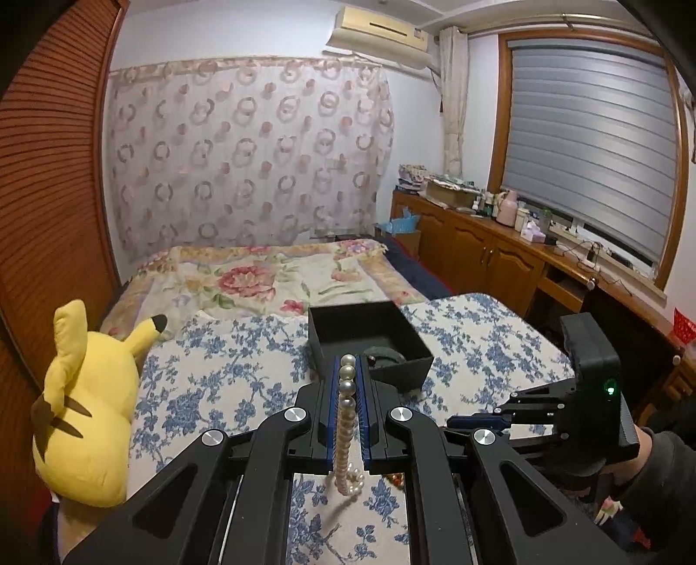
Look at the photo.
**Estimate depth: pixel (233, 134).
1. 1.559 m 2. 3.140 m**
1

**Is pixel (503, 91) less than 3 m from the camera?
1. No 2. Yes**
2

